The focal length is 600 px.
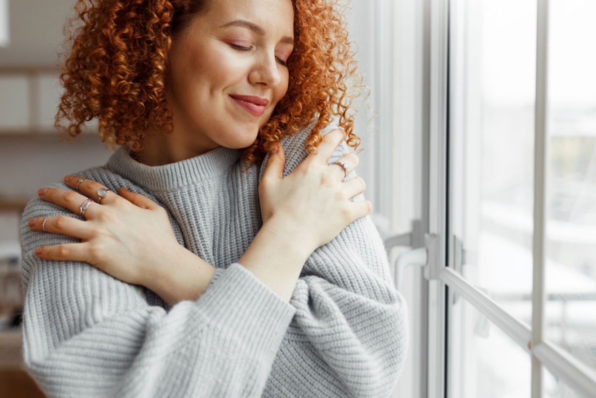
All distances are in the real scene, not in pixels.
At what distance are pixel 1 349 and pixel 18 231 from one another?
1.61 m

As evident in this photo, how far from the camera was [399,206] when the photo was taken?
162cm

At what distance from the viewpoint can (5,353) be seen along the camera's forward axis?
13.4 feet

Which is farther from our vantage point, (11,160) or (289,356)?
(11,160)

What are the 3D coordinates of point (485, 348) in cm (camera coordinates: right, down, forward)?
(32, 26, 105)

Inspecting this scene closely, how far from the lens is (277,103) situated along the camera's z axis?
1.12 m

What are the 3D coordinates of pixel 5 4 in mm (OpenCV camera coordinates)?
(-2084, -1384, 4171)

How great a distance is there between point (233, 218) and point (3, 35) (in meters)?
3.87

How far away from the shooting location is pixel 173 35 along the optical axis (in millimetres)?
1028

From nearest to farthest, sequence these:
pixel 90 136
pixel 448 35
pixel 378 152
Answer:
pixel 448 35, pixel 378 152, pixel 90 136

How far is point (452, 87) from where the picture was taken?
121 centimetres

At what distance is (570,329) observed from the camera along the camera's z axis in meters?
0.70

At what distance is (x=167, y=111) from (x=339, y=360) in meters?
0.53

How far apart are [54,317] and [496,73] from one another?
777 millimetres

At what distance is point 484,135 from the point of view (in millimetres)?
1048

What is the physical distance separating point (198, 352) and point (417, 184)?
737 millimetres

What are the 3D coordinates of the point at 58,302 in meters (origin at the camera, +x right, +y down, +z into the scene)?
(-0.35, 0.15, 0.86)

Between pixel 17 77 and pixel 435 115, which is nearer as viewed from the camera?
pixel 435 115

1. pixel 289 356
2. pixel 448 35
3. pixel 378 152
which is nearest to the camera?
pixel 289 356

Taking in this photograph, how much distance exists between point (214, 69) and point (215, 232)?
0.28m

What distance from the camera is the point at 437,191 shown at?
1269mm

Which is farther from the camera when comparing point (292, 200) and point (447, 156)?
point (447, 156)

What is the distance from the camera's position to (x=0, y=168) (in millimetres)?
6219
